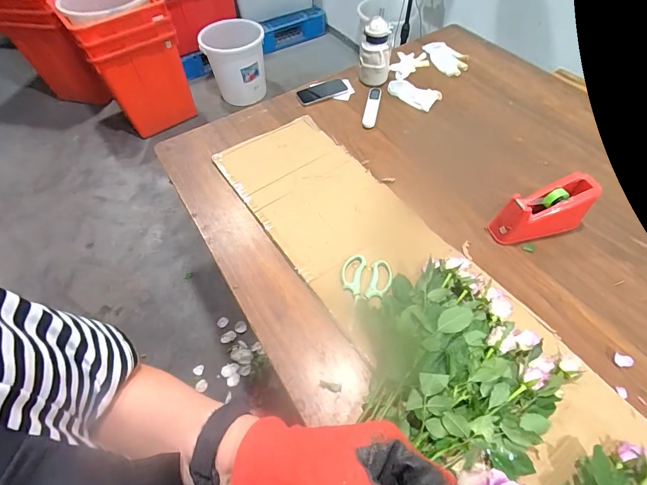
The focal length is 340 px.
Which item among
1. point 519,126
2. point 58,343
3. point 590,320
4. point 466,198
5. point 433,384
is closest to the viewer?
point 58,343

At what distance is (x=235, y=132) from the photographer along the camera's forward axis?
3.341 ft

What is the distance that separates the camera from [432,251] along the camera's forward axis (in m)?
0.746

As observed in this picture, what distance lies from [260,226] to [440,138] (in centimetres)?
61.5

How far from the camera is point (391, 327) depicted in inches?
24.61

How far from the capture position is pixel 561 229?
2.624ft

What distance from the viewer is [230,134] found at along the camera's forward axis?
39.87 inches

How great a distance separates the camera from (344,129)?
102.4 cm

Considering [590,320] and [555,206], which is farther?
[555,206]

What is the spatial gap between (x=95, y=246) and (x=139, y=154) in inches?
24.80

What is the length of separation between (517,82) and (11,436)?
1.583 metres

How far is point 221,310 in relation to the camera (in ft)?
4.756

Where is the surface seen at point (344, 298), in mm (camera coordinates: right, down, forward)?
(41, 112, 685)

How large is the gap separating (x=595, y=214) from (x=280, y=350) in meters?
0.824

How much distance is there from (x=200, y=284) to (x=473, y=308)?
3.979 feet

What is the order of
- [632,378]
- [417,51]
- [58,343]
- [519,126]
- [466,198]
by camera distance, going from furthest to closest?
[417,51] → [519,126] → [466,198] → [632,378] → [58,343]

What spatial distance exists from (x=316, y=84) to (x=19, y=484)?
123.5cm

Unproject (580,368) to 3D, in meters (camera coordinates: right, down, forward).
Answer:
(0.431, 0.210, 0.577)

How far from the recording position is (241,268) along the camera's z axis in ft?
2.421

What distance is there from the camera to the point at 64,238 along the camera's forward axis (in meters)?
1.803

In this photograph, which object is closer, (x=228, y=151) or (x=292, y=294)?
(x=292, y=294)

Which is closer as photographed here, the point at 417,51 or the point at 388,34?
the point at 388,34

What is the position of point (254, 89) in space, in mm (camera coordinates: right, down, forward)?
(-515, -1132, 2555)
